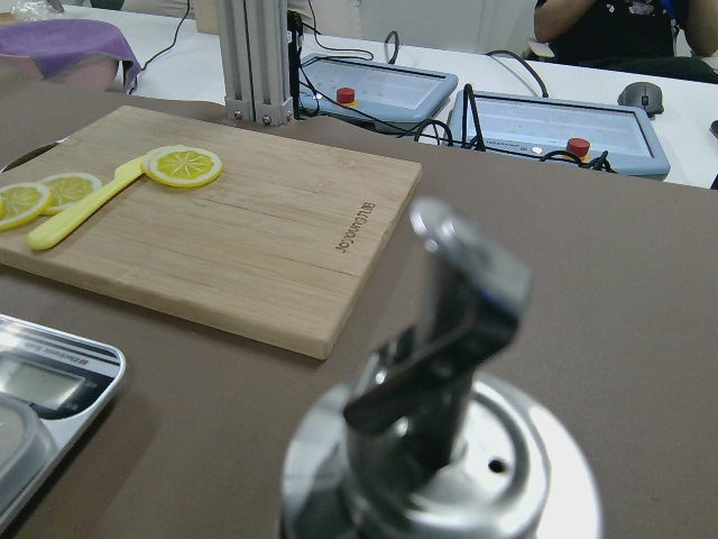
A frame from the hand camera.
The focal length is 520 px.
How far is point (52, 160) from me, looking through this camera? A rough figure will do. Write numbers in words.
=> Forty-six centimetres.
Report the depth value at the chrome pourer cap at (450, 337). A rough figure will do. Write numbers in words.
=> Fourteen centimetres.
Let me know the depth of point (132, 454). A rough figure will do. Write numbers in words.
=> Twenty-six centimetres.
